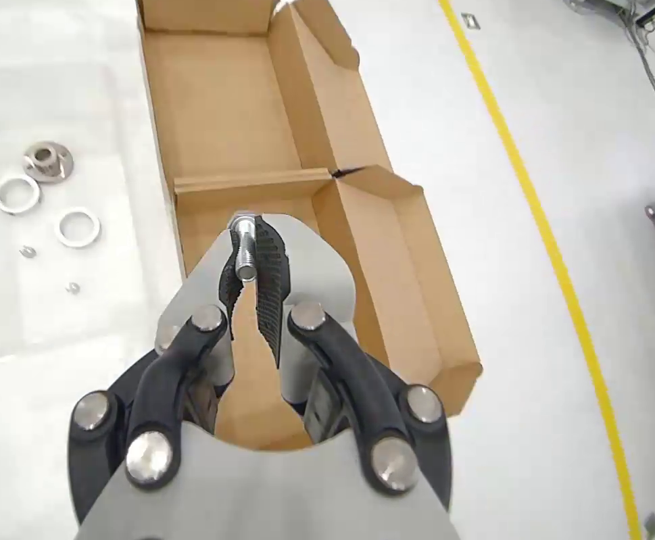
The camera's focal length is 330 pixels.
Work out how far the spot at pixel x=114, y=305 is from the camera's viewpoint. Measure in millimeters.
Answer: 355 millimeters
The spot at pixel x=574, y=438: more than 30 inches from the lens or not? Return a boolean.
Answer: true
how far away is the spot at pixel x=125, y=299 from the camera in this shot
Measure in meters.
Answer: 0.361 meters
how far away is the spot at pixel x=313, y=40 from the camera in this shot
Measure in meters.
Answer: 0.538 meters
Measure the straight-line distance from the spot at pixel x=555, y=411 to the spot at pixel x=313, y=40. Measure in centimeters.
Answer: 180.3 centimeters
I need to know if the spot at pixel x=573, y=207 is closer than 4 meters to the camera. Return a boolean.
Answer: true
